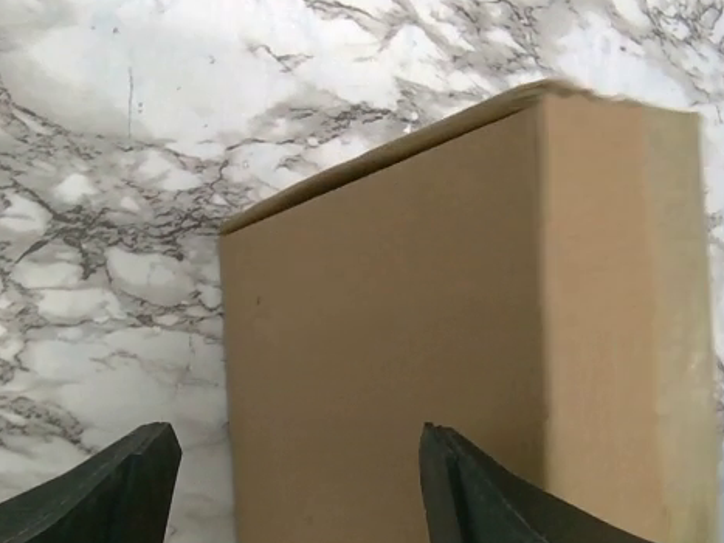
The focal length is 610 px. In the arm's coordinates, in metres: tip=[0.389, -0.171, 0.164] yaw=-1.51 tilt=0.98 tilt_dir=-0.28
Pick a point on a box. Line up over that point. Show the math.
Box: at (493, 276)
Where the gripper would land: (166, 411)
Offset right in the image ~ 0.038 m
Offset up in the image ~ 0.039 m
Image right, in the arm's axes = (cos(yaw), sin(yaw)) = (cos(-1.51), sin(-1.51)) = (0.061, -0.998)
Image up, in the arm's axes = (-sin(yaw), cos(yaw)) = (0.998, 0.061)
Move = offset right * image right + offset up * image up = 0.038 * (0.061, -0.998) + 0.039 * (0.998, 0.061) = (0.041, -0.036) m
Goal = tip + move = (0.389, -0.171) + (0.041, -0.036) = (0.430, -0.207) m
Length of the move = sqrt(0.041**2 + (-0.036)**2) = 0.055 m
Already lined up (within 0.02 m)? 0.055 >= 0.02, so no
